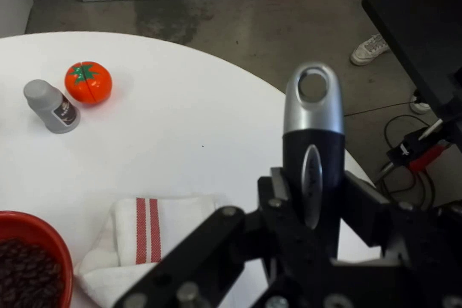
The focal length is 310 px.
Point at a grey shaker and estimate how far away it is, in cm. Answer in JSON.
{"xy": [51, 107], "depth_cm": 38.2}
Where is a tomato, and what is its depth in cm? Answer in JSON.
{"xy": [89, 83], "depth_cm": 41.5}
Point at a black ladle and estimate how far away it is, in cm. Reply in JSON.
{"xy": [314, 140], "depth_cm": 14.8}
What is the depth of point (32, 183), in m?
0.393
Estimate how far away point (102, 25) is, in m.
1.623
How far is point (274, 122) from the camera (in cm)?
45.9
